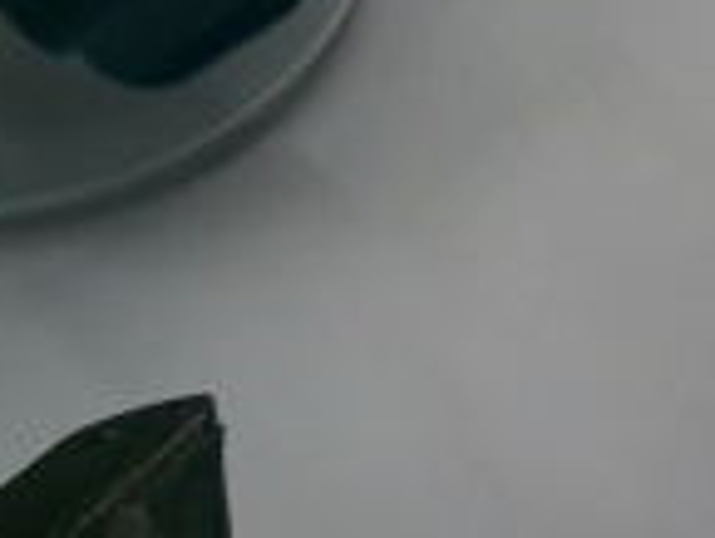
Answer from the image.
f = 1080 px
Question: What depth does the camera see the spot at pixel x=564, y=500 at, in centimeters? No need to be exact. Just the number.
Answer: 15

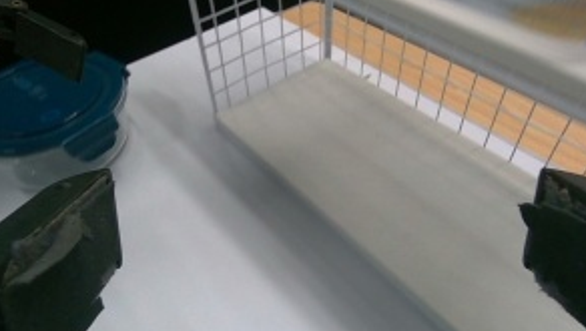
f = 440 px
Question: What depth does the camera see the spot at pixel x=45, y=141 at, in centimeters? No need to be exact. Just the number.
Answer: 35

